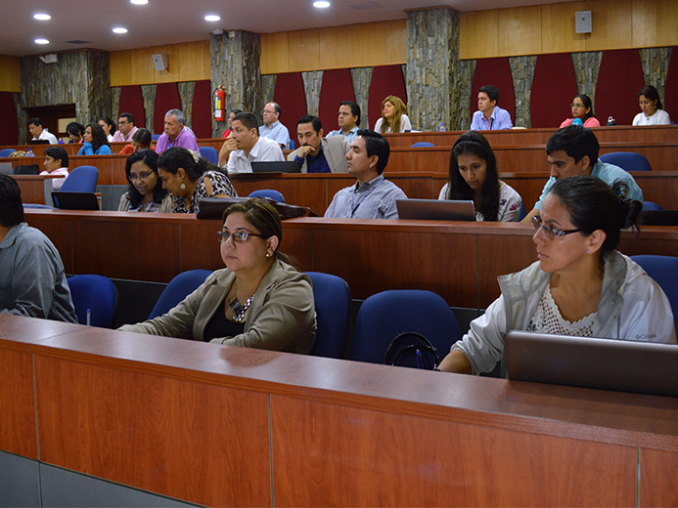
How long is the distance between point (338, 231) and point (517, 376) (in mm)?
1710

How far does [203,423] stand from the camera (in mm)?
1216

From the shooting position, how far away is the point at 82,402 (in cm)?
136

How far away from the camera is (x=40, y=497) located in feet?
4.69

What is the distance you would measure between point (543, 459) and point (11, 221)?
2.45 meters

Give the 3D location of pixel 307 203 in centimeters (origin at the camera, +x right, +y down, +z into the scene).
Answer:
(-24, -39, 507)

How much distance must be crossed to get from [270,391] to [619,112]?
961 centimetres

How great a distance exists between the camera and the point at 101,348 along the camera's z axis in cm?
138

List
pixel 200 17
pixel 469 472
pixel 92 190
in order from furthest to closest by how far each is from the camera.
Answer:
pixel 200 17 → pixel 92 190 → pixel 469 472

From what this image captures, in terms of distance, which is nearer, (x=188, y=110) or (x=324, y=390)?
(x=324, y=390)

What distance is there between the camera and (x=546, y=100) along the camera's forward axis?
32.1 feet

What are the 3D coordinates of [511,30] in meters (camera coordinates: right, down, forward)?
(2.63, -3.41, 9.79)

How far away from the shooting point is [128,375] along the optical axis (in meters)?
1.30

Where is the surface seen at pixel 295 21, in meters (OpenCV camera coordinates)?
(-0.69, -3.78, 10.65)

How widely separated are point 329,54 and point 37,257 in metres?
9.23

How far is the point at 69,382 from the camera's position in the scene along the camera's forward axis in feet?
4.52

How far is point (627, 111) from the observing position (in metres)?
9.38

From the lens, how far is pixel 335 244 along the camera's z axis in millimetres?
2801

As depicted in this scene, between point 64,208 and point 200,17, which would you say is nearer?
point 64,208

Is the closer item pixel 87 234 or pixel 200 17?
pixel 87 234

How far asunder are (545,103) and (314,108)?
3933 millimetres

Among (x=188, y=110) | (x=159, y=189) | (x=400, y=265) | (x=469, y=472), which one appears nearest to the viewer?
(x=469, y=472)

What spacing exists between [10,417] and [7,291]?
137 cm
